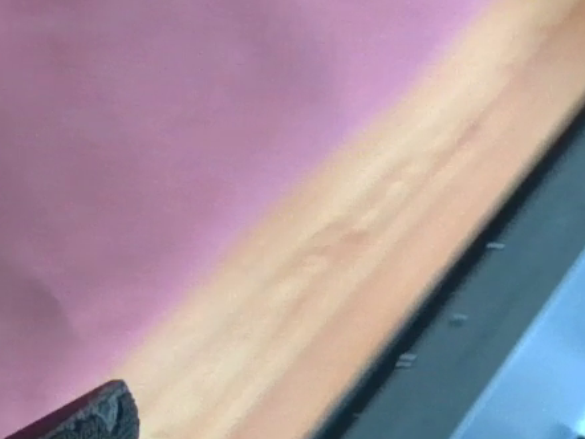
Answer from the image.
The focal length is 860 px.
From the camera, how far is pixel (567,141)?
The depth is 41.2 cm.
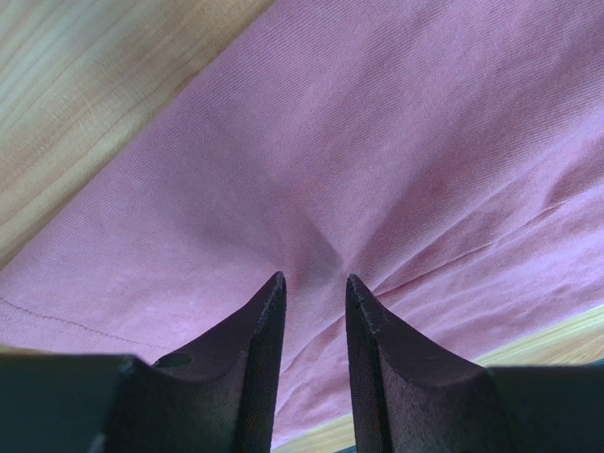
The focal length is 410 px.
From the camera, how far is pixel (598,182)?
The depth is 14.4 cm.
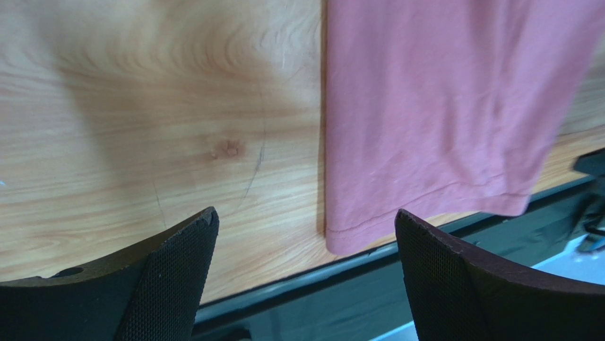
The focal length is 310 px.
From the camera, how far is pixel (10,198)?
The depth is 13.1 cm.
